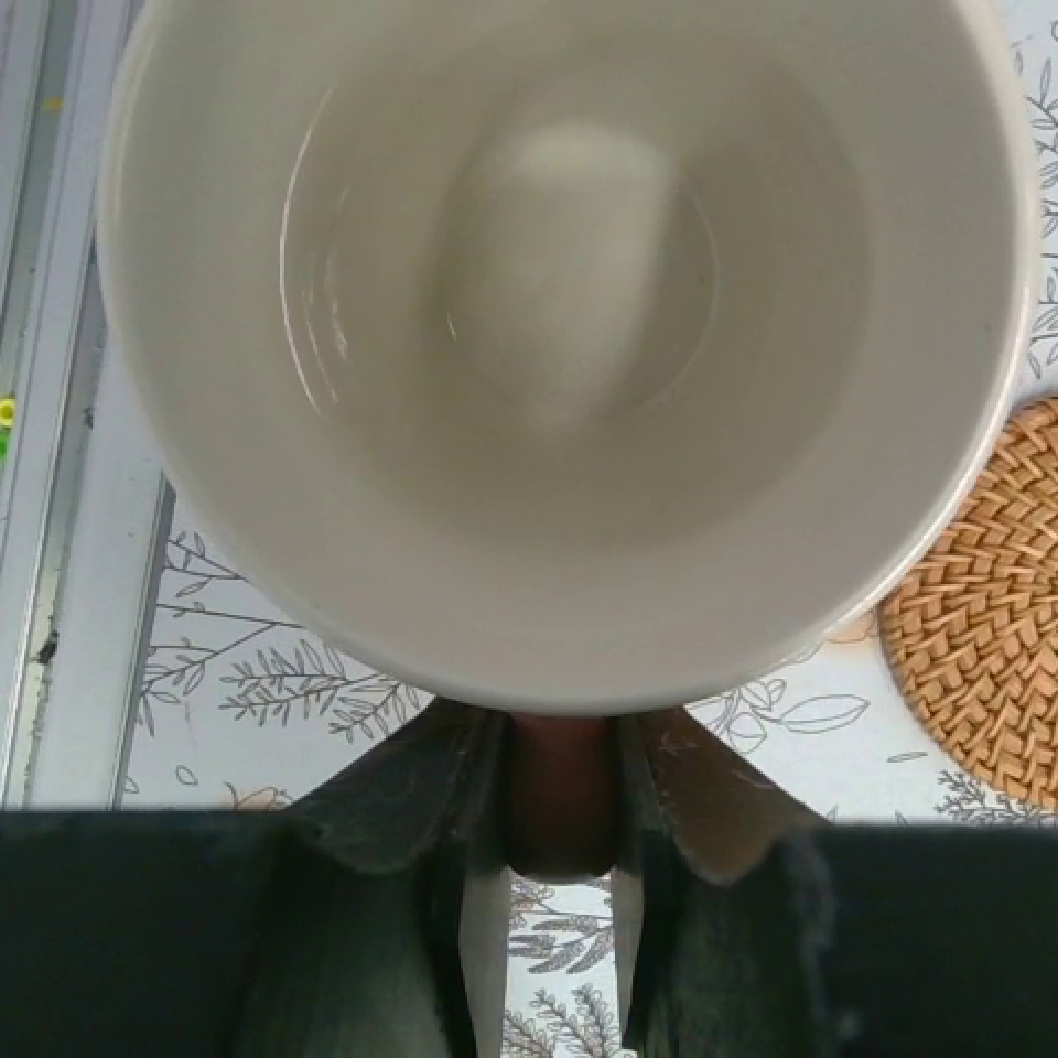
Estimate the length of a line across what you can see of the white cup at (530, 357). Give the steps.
Actual span ~ 8.0 cm
Edges: (124, 357), (1021, 357)
Apparent span = 1021 - 124 = 897 px
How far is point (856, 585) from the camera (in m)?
0.085
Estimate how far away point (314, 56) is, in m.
0.095
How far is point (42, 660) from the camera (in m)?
0.241
